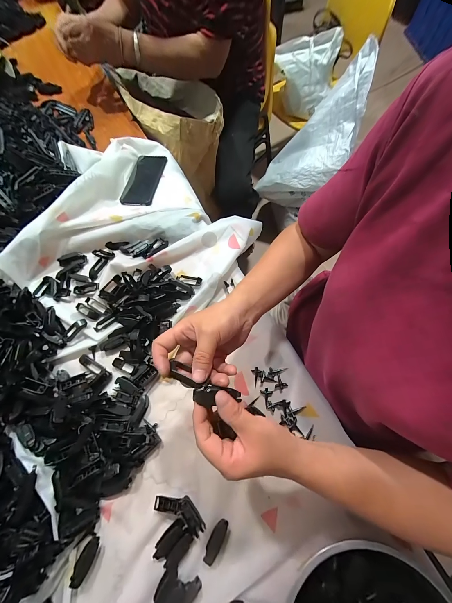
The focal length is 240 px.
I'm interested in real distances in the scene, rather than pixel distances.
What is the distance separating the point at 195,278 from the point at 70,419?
0.311 m

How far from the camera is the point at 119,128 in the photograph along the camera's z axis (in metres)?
0.649

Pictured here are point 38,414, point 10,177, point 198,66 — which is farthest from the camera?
point 198,66

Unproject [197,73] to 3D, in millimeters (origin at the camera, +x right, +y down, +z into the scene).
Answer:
(-84, -679, 705)

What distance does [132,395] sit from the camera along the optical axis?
1.307 feet

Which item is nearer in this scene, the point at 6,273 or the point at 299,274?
the point at 299,274

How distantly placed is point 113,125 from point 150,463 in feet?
2.628

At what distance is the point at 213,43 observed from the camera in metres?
0.593

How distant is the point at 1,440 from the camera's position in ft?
1.154

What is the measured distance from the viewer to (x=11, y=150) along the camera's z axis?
0.511 meters

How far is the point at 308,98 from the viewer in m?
0.903

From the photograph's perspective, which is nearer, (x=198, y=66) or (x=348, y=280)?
(x=348, y=280)

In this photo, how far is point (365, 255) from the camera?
0.235 m

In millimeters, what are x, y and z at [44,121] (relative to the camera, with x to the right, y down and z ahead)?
(-474, -470, 618)

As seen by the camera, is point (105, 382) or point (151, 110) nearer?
point (105, 382)

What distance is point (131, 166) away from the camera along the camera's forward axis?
0.570 metres

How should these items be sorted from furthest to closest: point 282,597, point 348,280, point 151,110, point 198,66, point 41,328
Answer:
point 198,66, point 151,110, point 41,328, point 282,597, point 348,280

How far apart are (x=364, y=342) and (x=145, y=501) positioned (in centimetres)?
38.8

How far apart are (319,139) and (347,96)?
131 mm

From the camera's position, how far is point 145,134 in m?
0.635

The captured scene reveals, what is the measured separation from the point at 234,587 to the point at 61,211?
2.246 ft

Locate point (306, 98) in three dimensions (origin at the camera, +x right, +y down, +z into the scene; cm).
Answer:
(31.0, -77.7, 90.8)

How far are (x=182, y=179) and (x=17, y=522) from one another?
26.55 inches
